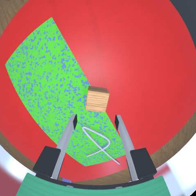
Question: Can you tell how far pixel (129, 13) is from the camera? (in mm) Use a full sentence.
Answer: Relative to the camera, pixel (129, 13) sits at a depth of 135 millimetres.

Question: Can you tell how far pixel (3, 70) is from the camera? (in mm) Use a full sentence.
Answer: Relative to the camera, pixel (3, 70) sits at a depth of 156 millimetres.

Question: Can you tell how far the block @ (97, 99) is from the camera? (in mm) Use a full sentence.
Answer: Relative to the camera, the block @ (97, 99) sits at a depth of 163 millimetres.

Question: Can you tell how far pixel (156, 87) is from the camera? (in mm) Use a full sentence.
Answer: Relative to the camera, pixel (156, 87) sits at a depth of 207 millimetres.

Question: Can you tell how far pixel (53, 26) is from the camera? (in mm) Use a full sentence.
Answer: Relative to the camera, pixel (53, 26) sits at a depth of 138 millimetres.

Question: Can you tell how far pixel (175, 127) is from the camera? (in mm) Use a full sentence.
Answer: Relative to the camera, pixel (175, 127) sits at a depth of 284 millimetres.

